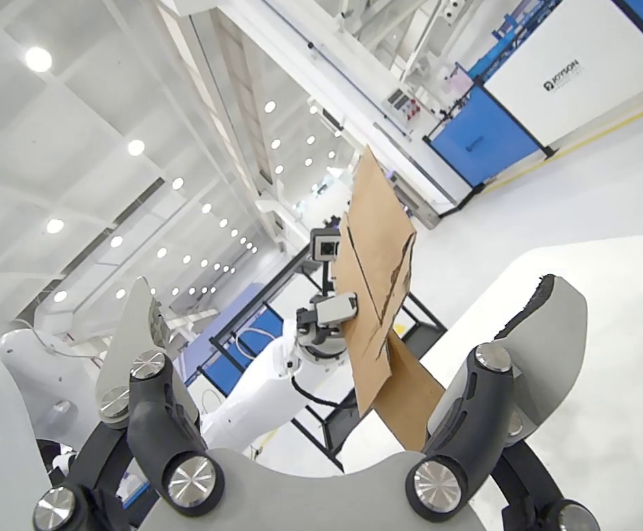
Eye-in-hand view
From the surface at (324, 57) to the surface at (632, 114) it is 2.8 m.
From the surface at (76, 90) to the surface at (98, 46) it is 0.4 m.
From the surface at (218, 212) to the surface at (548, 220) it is 5.2 m.
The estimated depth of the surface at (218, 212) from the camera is 6.0 m.
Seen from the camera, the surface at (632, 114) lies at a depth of 2.5 m.
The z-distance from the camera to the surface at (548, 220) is 2.4 m.
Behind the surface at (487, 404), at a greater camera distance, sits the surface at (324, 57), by 3.0 m.
